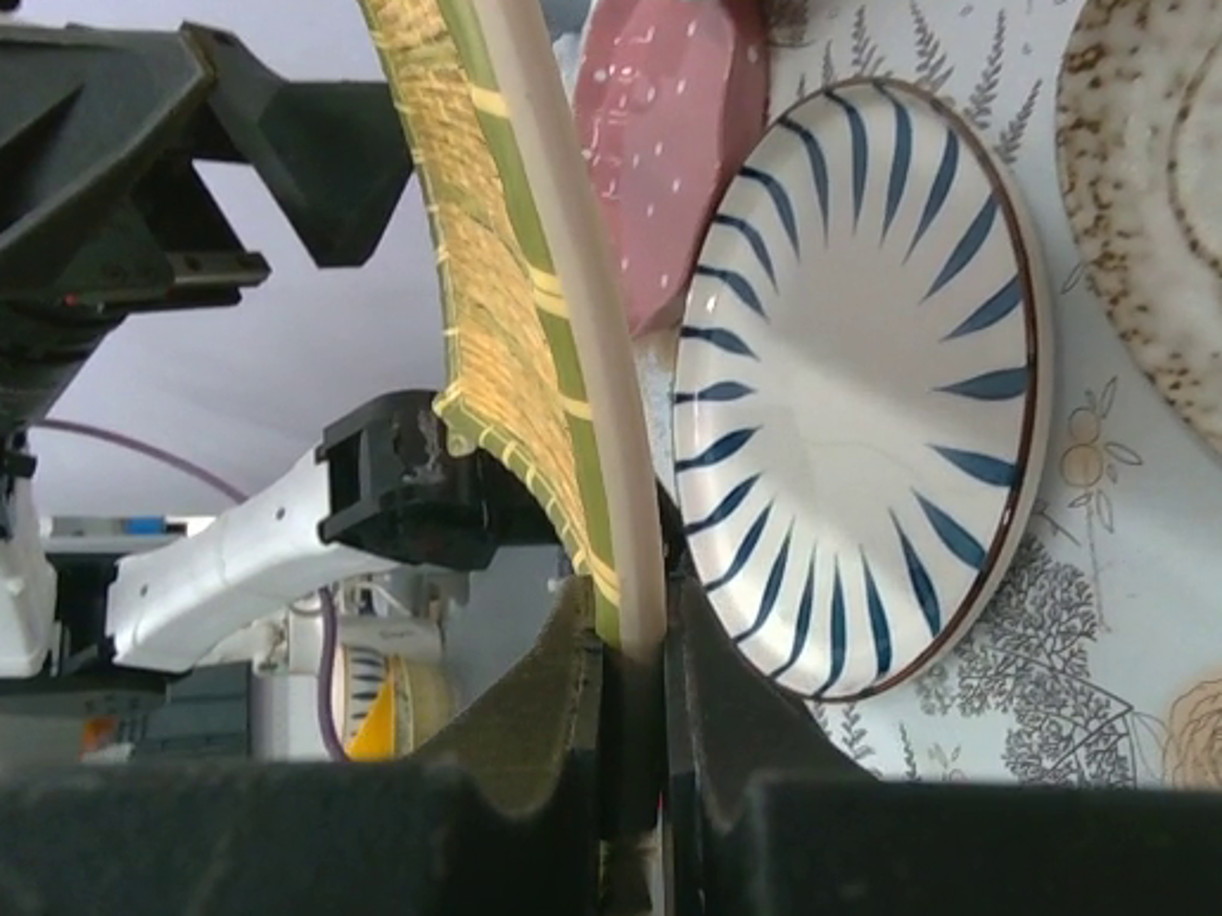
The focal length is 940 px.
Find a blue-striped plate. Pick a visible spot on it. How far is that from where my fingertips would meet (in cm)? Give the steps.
Where the fingertips would meet: pixel (639, 598), depth ~ 14.9 cm
Blue-striped plate: pixel (862, 378), depth ~ 30.5 cm
Forward = object depth - fingertip depth = 30.5 - 14.9 = 15.6 cm
Right of the fingertips ~ 7.1 cm
Down from the fingertips ~ -5.2 cm
Straight-line distance = sqrt(forward**2 + right**2 + down**2) = sqrt(15.6**2 + 7.1**2 + (-5.2)**2) = 17.9 cm
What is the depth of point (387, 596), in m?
1.02
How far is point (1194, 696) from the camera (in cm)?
20.5
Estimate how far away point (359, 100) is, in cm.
29.0
